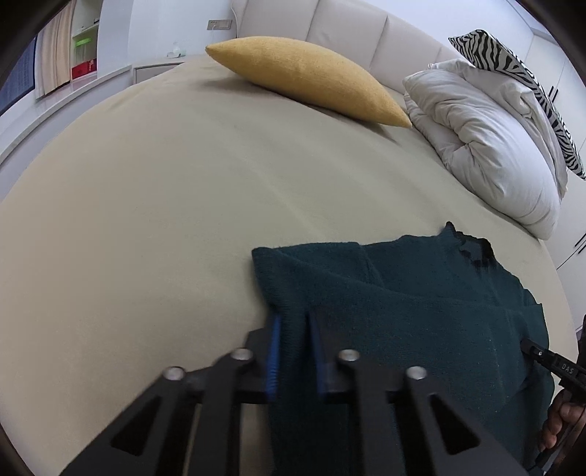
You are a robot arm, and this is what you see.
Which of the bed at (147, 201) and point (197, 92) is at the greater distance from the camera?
That's point (197, 92).
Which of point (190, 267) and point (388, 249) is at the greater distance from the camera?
That's point (388, 249).
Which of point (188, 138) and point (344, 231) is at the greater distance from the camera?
That's point (188, 138).
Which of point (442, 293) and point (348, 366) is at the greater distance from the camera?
That's point (442, 293).
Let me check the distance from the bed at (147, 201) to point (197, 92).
About 0.295 metres.
